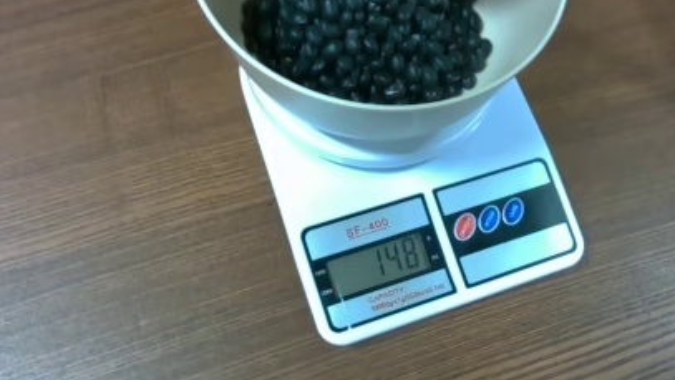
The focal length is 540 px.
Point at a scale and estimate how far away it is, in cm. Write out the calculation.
Position in the image: (428, 219)
Endpoints: (282, 212), (538, 126)
Apparent size = √((538 - 282)² + (212 - 126)²) = 270 px
Real size ≈ 15.1 cm
Depth = focal length × real size / apparent size = 540 × 15.1 / 270 = 30.2 cm
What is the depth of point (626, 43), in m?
0.359
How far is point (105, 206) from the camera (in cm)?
29.1
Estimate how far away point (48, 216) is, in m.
0.286
